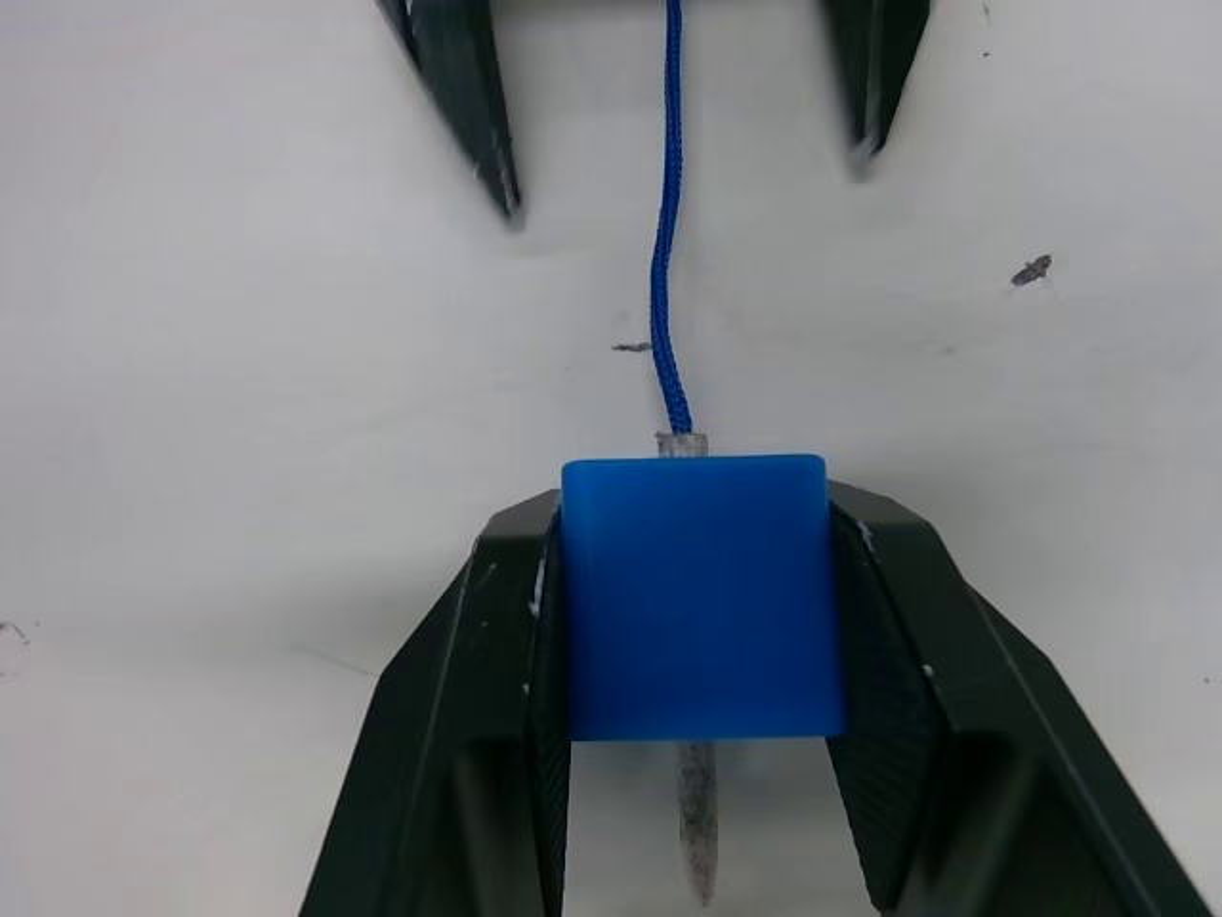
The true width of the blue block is 1.1 inches.
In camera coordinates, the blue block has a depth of 3.1 inches.
